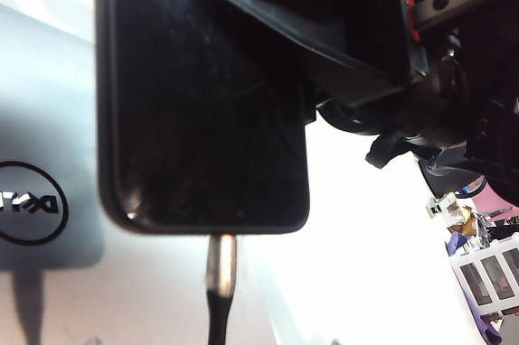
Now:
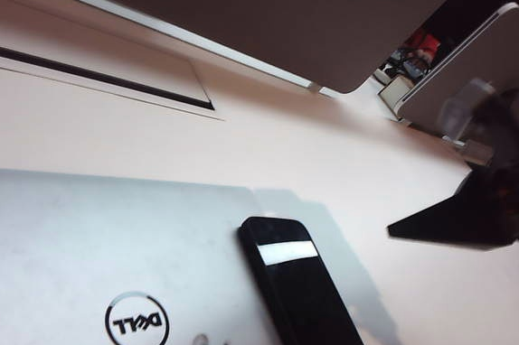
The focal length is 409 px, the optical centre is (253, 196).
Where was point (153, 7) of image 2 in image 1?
out of view
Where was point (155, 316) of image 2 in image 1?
[49, 199]
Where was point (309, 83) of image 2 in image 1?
hidden
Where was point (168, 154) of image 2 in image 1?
hidden
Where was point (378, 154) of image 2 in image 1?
hidden
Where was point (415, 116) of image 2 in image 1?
hidden
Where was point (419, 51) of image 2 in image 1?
hidden
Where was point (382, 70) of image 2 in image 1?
hidden
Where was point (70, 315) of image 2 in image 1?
out of view
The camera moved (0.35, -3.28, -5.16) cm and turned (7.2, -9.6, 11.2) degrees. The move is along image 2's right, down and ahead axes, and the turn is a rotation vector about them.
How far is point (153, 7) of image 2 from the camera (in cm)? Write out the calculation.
Same point in image 1: out of view, so can't triangulate
Depth ≈ 51.2 cm
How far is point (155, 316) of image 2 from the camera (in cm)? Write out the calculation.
Same point in image 1: (49, 199)
Lens distortion: small
With the camera's turn undone = (49, 199) rotated by (-7.2, 9.6, -11.2) degrees = (135, 280)
Disparity in y = 280 − 316 = -36 px
Pixels from centre = 280 − 196 = 84 px
Depth = (focal length × move down − pixels from centre × move ahead) / disparity = (409 × (-3.28) − 84 × (-5.16)) / (-36) = (-1341.52 − (-433.44)) / (-36) = -908.08 / (-36) = 25.2 cm
